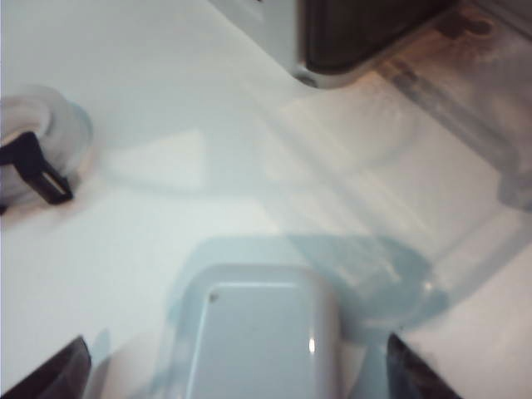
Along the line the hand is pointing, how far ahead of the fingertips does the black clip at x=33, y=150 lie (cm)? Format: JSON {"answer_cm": 5.3}
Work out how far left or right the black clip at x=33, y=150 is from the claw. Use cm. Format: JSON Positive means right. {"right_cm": -7.1}
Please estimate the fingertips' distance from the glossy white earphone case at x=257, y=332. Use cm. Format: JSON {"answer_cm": 0.9}
